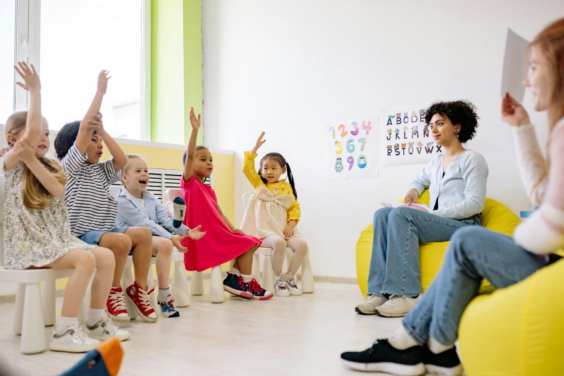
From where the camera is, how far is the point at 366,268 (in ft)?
8.00

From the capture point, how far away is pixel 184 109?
3928 millimetres

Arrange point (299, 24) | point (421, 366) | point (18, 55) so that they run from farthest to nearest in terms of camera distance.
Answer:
point (299, 24), point (18, 55), point (421, 366)

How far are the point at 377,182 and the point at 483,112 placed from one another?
0.81 m

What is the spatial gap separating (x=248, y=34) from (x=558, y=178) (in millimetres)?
3399

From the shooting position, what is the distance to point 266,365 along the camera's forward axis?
1.41 metres

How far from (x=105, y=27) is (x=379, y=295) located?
3127mm

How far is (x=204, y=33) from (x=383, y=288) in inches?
119

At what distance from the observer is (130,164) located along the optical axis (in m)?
2.39

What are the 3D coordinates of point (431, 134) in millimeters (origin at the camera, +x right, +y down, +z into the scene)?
(966, -344, 2953)

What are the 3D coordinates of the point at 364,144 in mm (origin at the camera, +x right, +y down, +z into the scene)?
(588, -310, 3242)

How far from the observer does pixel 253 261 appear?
9.51ft

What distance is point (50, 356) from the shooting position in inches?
60.9

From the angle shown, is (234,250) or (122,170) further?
(234,250)

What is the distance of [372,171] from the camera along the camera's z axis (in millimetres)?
3213

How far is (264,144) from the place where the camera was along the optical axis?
3768 millimetres

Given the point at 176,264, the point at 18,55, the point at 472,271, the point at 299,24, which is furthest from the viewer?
the point at 299,24

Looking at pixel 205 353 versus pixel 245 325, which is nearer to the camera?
pixel 205 353

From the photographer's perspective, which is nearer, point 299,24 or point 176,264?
point 176,264

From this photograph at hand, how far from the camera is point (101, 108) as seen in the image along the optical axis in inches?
149

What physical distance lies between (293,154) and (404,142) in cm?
90

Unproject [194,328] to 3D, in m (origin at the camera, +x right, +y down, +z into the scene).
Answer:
(-0.37, 0.60, 1.95)

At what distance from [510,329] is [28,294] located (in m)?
1.55
